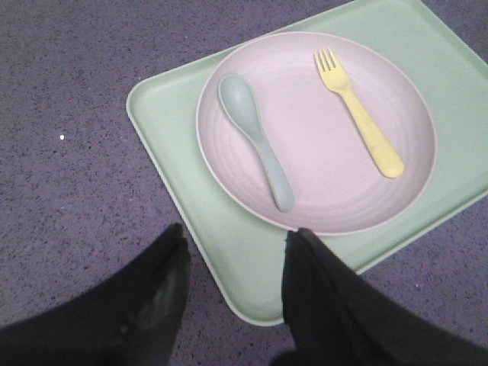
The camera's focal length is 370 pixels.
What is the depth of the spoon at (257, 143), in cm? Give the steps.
Real size ≈ 14.6 cm
Edge pixels: (227, 74), (286, 211)
Size in the image = sqrt((286 - 227)^2 + (211 - 74)^2) = 149 px
Distance = focal length * real size / size in the image = 370 * 14.6 / 149 = 36.3 cm
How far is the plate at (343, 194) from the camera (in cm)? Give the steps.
Real size ≈ 22.2 cm
Edge pixels: (197, 113), (435, 153)
Size in the image = sqrt((435 - 197)^2 + (153 - 113)^2) = 241 px
Distance = focal length * real size / size in the image = 370 * 22.2 / 241 = 34.1 cm
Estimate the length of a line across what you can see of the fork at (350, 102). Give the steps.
Real size ≈ 16.0 cm
Edge pixels: (318, 51), (397, 176)
Size in the image = sqrt((397 - 318)^2 + (176 - 51)^2) = 148 px
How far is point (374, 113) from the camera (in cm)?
39.7
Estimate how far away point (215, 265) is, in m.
0.307
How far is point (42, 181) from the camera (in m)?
0.337
